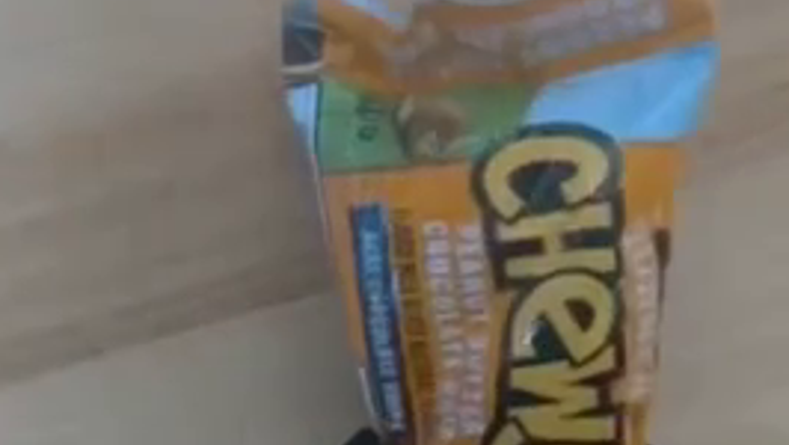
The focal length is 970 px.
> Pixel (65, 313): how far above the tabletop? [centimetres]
Pixel (65, 313) is 0 cm above the tabletop.
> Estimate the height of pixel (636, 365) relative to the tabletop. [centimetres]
Pixel (636, 365) is 3 cm above the tabletop.
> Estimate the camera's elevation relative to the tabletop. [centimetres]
The camera is 10 cm above the tabletop.
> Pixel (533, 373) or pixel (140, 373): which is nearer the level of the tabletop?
Of pixel (533, 373) and pixel (140, 373), pixel (140, 373) is lower.
